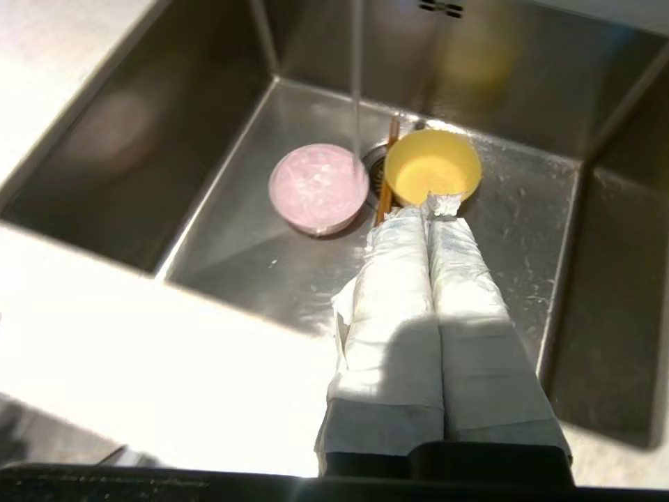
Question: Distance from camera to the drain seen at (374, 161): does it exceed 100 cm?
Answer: no

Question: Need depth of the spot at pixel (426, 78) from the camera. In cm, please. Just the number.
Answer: 58.4

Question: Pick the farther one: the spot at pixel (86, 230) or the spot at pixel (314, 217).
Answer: spot at pixel (314, 217)

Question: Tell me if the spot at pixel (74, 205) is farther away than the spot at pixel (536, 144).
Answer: no

